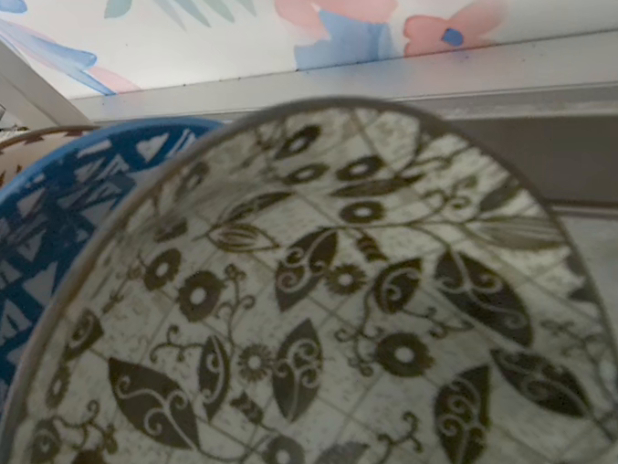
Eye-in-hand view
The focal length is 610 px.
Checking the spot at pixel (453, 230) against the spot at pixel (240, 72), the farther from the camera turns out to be the spot at pixel (240, 72).
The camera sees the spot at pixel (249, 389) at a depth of 14 cm.
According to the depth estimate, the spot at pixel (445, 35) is 28 cm from the camera.
